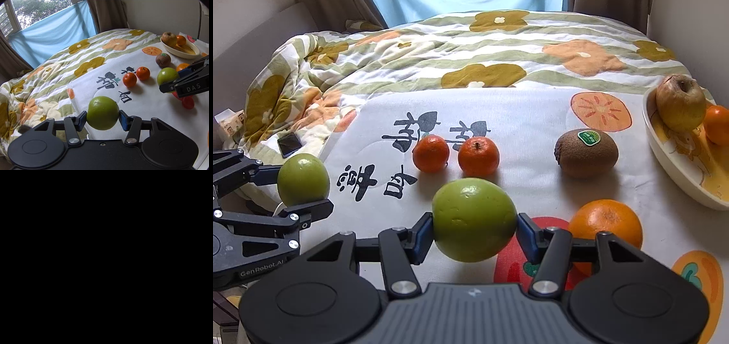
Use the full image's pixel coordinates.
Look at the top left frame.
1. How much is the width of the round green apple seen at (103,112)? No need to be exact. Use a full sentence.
The round green apple seen at (103,112) is roughly 0.04 m across.
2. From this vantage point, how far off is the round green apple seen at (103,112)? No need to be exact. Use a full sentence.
Along the camera's viewing axis, the round green apple seen at (103,112) is 0.12 m out.
